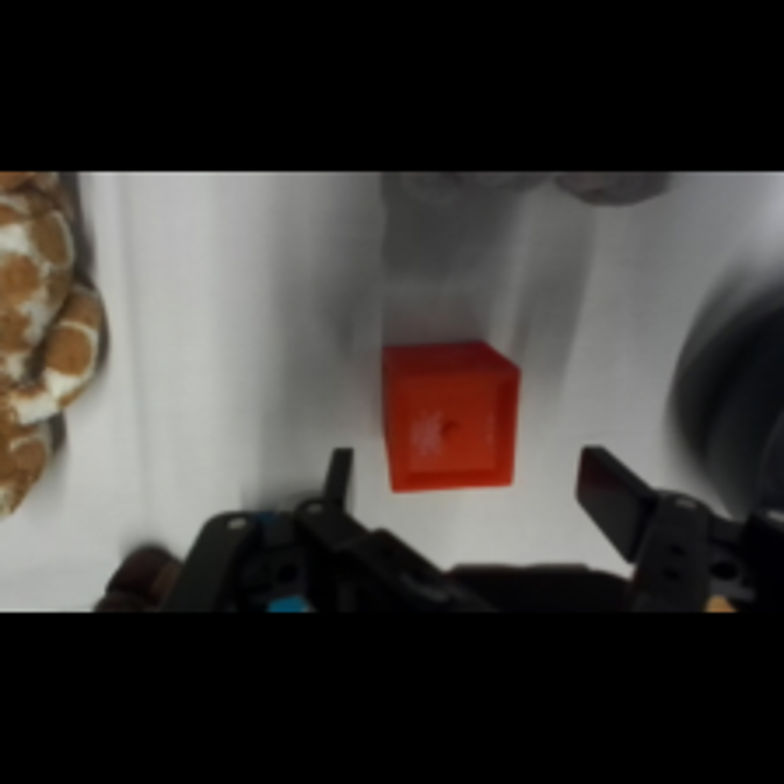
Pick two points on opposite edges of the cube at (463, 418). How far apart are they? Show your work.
Physical size ≈ 5.5 cm
Opposite edges: (386, 418), (516, 418)
Apparent size = 516 - 386 = 130 px
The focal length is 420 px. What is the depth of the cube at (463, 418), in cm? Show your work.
Depth = focal length × physical size / apparent size = 420 × 5.5 / 130 = 17.8 cm
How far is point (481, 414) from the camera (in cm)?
17.9
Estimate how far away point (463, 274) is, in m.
0.209
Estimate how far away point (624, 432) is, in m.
0.242
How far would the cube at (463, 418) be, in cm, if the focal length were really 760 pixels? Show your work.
Depth = focal length × physical size / apparent size = 760 × 5.5 / 130 = 32.2 cm
